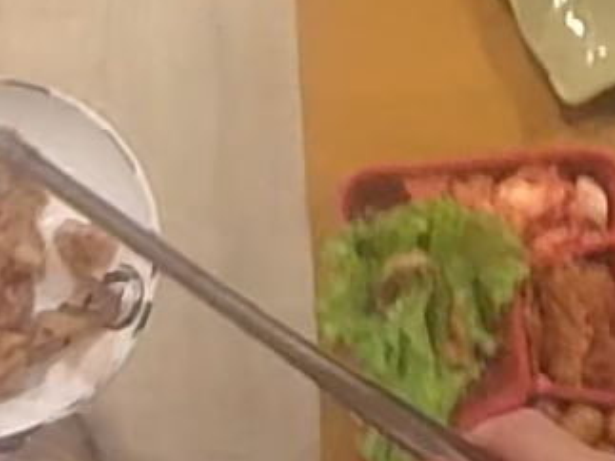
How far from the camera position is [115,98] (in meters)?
1.496

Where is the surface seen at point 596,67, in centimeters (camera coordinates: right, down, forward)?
(18.3, -10.3, 70.3)

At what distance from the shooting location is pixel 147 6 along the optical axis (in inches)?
59.59

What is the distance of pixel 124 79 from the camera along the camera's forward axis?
150.1 cm

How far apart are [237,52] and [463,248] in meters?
0.886

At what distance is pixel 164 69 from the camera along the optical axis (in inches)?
59.42

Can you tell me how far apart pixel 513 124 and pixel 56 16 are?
940 mm

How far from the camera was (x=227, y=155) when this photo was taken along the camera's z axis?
1503mm

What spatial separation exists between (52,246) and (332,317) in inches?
8.63

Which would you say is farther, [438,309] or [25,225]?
[438,309]

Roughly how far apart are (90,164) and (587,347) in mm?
349

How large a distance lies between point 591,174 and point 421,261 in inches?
4.92

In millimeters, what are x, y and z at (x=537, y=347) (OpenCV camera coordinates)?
(145, 74, 705)

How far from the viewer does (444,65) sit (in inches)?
29.35

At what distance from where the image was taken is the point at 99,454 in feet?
4.531

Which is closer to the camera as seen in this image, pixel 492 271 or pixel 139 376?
pixel 492 271

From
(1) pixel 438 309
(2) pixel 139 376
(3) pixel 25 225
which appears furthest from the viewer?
(2) pixel 139 376

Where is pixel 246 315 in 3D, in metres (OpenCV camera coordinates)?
(-0.024, 0.033, 0.430)

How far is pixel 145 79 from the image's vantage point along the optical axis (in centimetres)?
150.7

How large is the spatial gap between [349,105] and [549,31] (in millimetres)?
139

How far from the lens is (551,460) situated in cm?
40.3

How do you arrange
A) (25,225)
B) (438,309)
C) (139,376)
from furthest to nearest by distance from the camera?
(139,376) > (438,309) > (25,225)

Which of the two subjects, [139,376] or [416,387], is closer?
[416,387]
